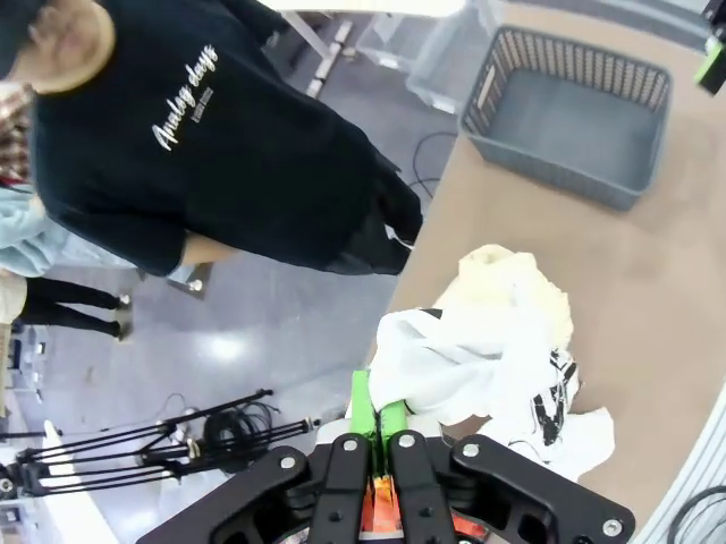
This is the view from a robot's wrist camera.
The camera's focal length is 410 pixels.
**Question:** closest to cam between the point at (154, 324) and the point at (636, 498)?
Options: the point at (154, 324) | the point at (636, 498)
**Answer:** the point at (636, 498)

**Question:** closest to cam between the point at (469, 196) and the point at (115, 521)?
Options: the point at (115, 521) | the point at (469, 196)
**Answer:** the point at (469, 196)

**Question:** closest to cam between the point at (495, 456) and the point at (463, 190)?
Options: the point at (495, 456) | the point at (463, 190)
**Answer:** the point at (495, 456)

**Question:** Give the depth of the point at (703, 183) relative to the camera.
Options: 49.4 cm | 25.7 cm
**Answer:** 49.4 cm

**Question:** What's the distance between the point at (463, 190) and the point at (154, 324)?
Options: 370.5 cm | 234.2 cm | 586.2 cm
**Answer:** 234.2 cm

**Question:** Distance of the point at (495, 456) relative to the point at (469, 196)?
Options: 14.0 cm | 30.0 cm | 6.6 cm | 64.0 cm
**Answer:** 64.0 cm

